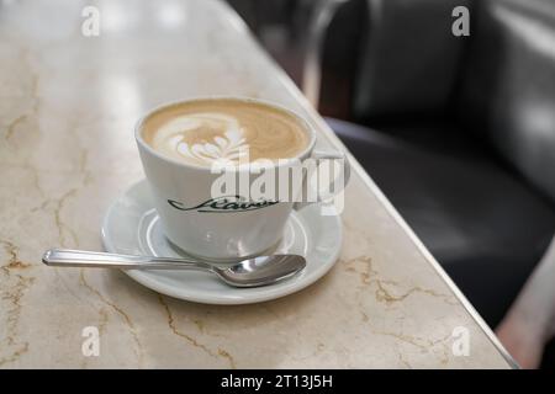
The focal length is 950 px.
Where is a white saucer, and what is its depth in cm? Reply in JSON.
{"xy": [201, 286], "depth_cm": 54.0}
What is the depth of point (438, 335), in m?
0.537
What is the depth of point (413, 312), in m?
0.553
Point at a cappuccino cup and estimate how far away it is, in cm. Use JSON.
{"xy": [223, 147], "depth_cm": 56.4}
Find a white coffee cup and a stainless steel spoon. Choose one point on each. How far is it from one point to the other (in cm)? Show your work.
White coffee cup: at (196, 193), depth ~ 53.4 cm
Stainless steel spoon: at (227, 273), depth ~ 54.3 cm
Difference in the image plane ~ 4.9 cm
Depth difference = 54.3 - 53.4 = 0.9 cm
Total distance = sqrt(difference in the image plane**2 + depth difference**2) = sqrt(4.9**2 + 0.9**2) = 5.0 cm
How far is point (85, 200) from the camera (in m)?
0.634
